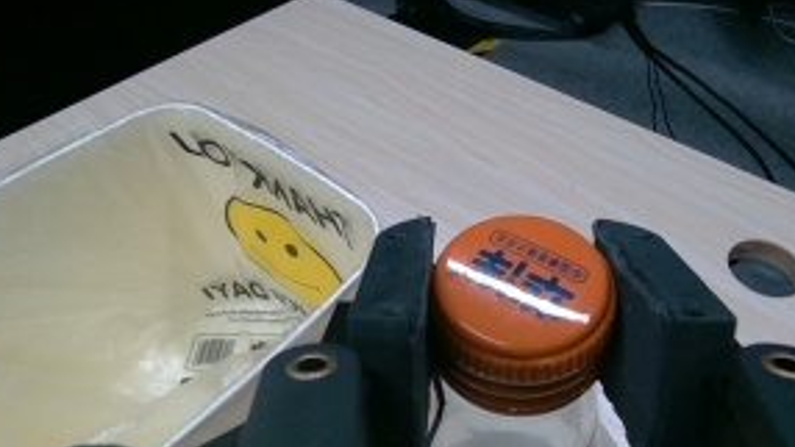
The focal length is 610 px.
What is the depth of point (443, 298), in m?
0.086
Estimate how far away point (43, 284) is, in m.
0.282
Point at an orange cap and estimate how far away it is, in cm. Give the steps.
Pixel: (523, 298)
Edge pixels: (523, 217), (523, 412)
Span in pixels = 412 - 217 = 195 px
True span: about 3.0 cm
Distance = focal length * true span / span in pixels = 610 * 3.0 / 195 = 9.4 cm
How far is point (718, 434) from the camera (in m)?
0.074
